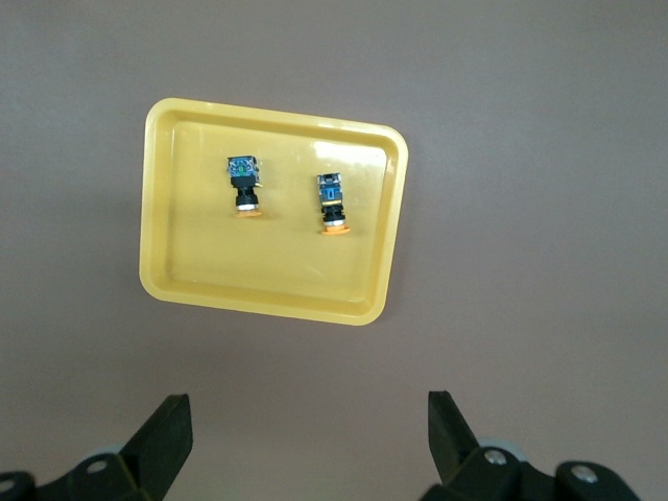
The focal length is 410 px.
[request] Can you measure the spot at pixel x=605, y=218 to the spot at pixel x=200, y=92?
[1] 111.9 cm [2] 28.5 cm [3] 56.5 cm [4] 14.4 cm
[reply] 3
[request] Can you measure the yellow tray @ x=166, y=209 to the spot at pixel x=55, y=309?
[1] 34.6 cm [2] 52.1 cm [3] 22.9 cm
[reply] 3
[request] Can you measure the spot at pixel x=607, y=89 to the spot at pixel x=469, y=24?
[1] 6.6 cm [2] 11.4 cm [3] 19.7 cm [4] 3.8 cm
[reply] 3
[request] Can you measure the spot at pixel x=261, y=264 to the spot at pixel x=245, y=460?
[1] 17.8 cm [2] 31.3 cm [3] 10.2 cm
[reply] 2
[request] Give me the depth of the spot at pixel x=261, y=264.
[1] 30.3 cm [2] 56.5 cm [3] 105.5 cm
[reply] 2
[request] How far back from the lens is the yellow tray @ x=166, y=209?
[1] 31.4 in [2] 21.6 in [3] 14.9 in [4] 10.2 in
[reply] 2
